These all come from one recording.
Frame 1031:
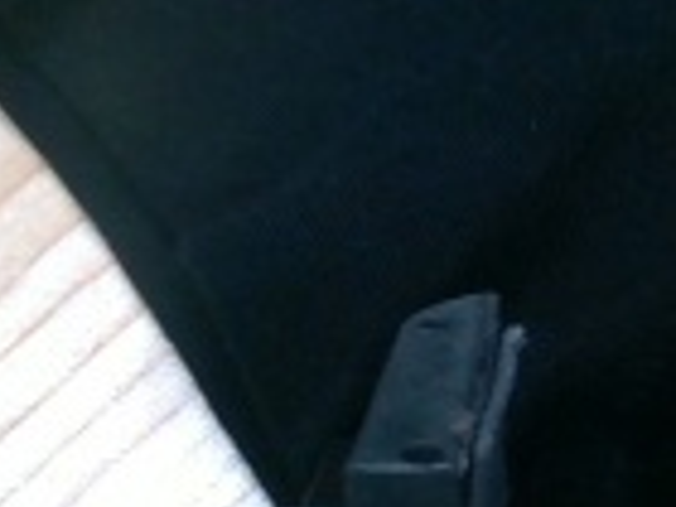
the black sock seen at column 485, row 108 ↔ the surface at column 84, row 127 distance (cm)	6
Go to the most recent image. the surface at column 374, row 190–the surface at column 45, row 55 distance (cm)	6
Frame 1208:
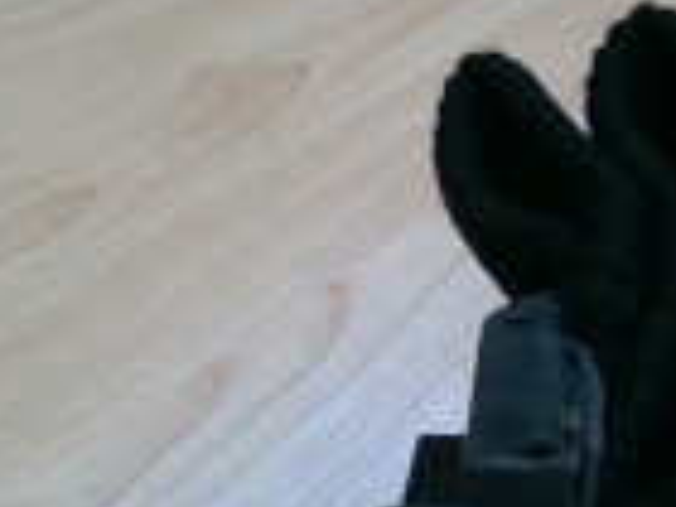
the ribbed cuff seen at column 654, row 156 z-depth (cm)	12
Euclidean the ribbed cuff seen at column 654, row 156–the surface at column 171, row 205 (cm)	15
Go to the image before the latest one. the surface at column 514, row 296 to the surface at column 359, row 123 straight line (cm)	4
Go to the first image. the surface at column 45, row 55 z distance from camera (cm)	17
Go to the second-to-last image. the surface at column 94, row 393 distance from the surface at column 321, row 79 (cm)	5
